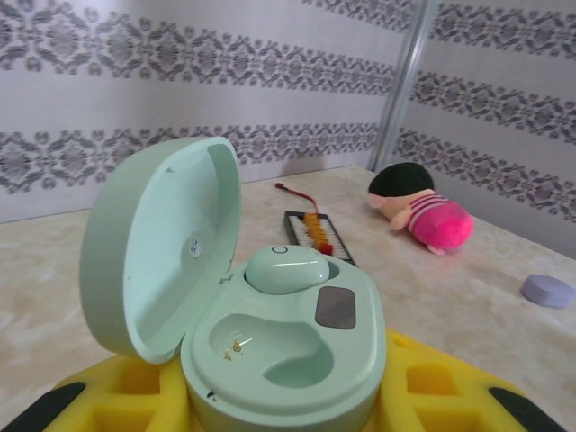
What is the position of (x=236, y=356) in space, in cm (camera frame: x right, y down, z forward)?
(-0.9, 2.6, 6.7)

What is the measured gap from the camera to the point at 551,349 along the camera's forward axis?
1.232 feet

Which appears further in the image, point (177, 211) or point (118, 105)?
point (118, 105)

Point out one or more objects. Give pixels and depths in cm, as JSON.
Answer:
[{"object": "mint-green charging case", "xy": [280, 361], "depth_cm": 6.6}]

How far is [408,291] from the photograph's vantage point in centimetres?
42.8

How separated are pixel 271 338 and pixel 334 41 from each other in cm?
68.3

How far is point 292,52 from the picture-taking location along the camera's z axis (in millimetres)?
594

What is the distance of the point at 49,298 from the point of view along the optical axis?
1.040ft

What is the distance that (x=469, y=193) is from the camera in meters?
0.785

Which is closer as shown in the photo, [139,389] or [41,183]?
[139,389]

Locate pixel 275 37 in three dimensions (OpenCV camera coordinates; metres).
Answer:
(-0.010, -0.287, 0.557)

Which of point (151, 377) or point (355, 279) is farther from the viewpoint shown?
point (355, 279)

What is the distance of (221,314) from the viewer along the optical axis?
0.243 ft

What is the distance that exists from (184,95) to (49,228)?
0.794ft

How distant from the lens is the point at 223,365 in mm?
61

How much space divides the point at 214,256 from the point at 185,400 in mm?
45

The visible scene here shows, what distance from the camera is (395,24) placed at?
0.750m

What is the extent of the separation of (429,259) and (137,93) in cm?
45.7
